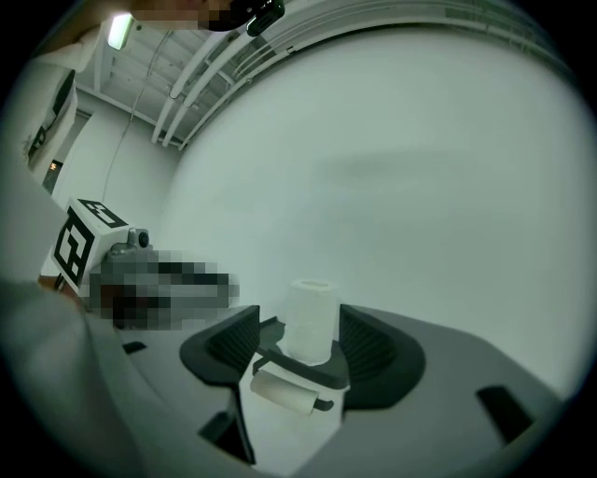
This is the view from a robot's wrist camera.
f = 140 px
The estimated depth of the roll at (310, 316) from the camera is 0.159 m.
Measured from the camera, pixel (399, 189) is 0.196 m away.
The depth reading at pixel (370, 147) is 0.231 m.
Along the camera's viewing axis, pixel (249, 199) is 0.376 m out.
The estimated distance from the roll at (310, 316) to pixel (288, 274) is 0.118 m.
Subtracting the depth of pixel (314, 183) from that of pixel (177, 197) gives 0.635 m.
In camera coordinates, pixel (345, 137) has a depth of 0.262 m.
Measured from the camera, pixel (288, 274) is 0.269 m away.
